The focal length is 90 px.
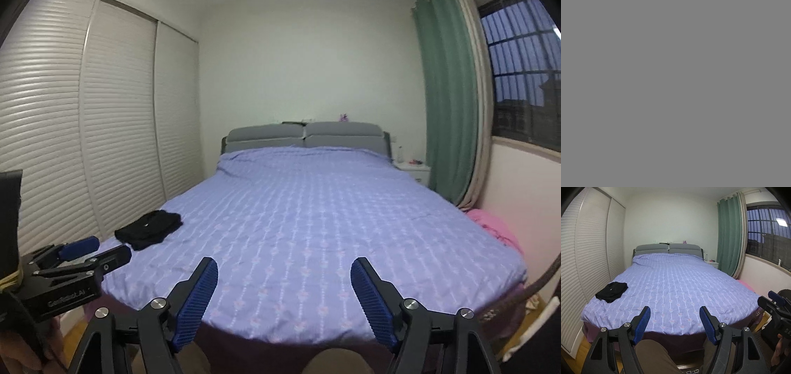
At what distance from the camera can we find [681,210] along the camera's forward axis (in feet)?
6.17

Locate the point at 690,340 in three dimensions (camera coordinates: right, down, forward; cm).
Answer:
(8.6, 31.9, 42.3)

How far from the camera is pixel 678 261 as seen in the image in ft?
5.56

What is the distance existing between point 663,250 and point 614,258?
49.64 inches

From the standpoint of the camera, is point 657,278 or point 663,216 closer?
point 657,278

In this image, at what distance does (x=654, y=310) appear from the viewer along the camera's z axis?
0.52 metres

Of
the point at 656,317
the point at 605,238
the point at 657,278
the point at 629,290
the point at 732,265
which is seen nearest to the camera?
the point at 656,317

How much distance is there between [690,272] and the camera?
1.18 metres

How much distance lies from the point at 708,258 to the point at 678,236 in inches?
44.63

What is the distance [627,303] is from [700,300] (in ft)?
1.74

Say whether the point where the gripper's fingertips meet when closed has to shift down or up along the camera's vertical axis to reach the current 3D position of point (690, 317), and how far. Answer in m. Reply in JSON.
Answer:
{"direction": "down", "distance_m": 0.157}

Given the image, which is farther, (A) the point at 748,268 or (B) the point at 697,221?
(B) the point at 697,221

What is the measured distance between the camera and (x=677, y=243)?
221.7cm

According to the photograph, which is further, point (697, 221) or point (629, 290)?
point (697, 221)

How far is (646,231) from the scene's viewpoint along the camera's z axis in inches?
80.88

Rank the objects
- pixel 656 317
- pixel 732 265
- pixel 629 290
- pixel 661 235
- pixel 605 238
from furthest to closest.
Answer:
pixel 661 235, pixel 732 265, pixel 605 238, pixel 629 290, pixel 656 317

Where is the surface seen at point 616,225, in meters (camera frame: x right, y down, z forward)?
(-1.467, -1.503, 1.485)

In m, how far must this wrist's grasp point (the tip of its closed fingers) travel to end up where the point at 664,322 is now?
0.36

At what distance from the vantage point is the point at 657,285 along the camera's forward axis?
0.81 m

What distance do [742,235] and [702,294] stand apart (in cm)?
173.6

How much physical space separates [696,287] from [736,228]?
1.88 meters

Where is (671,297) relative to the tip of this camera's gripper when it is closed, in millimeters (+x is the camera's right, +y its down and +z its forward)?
(-27, 61, 521)

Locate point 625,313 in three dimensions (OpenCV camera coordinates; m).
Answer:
(-0.309, 0.179, 0.471)

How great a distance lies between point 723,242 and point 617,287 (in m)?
2.57

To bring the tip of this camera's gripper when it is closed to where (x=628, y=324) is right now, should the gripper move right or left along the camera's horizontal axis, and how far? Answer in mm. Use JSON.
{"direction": "left", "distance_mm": 48}

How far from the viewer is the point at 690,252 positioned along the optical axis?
2.17m

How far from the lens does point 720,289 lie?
2.527 feet
